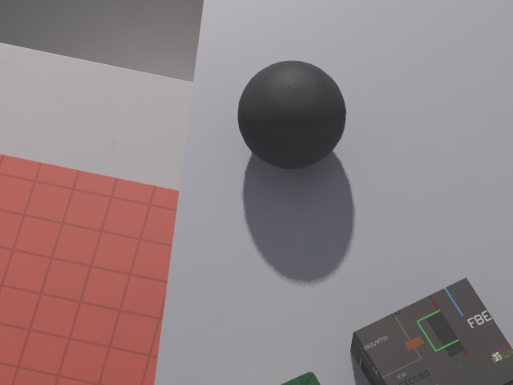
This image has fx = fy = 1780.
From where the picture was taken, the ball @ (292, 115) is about 42 inches away.
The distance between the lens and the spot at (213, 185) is 43 inches.
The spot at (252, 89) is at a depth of 42 inches.
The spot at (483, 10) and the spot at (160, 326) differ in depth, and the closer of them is the spot at (483, 10).
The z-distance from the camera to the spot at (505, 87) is 45 inches.
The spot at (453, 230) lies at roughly 43 inches from the camera.
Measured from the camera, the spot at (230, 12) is 46 inches away.
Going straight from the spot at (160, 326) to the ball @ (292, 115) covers 14 inches.
